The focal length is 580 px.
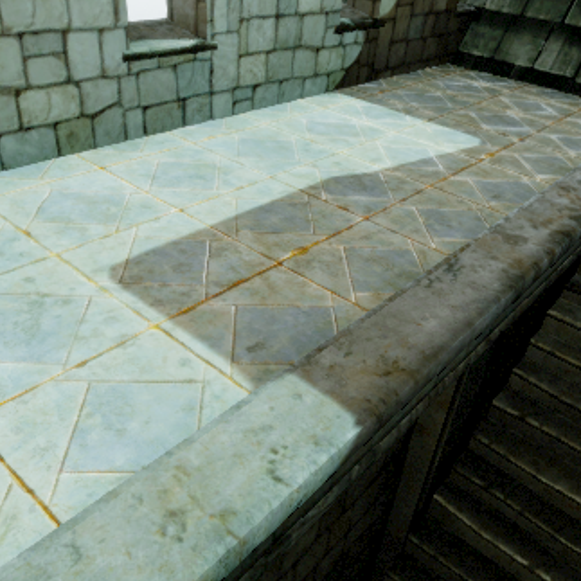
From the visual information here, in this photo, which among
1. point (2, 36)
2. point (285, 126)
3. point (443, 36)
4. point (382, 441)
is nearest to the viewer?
point (382, 441)

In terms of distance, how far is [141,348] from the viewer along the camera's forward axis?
3.17 meters

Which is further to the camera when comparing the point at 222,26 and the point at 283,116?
the point at 283,116

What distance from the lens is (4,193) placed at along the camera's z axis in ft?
15.0

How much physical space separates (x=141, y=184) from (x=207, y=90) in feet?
6.08

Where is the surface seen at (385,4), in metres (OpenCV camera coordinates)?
(1.32, -3.93, 7.99)

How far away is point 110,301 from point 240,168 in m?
2.33

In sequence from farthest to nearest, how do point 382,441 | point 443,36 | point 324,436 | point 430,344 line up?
point 443,36 → point 382,441 → point 430,344 → point 324,436

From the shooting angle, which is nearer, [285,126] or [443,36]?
[285,126]

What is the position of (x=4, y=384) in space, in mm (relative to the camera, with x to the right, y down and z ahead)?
(-1419, 467, 2862)

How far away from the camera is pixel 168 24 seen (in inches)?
239

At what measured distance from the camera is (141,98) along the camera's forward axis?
565 cm

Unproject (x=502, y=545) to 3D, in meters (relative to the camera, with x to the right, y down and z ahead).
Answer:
(1.95, 2.34, 5.21)

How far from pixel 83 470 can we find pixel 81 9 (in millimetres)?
3995

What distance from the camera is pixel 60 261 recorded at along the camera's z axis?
3824mm

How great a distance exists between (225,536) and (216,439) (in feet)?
1.58

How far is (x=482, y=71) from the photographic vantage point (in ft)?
31.9

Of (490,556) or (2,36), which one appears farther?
(490,556)

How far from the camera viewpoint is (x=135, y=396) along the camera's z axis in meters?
2.86

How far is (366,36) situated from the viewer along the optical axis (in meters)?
7.94

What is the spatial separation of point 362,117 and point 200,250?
3757mm

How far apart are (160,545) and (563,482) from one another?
449 cm

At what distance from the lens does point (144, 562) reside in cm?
207
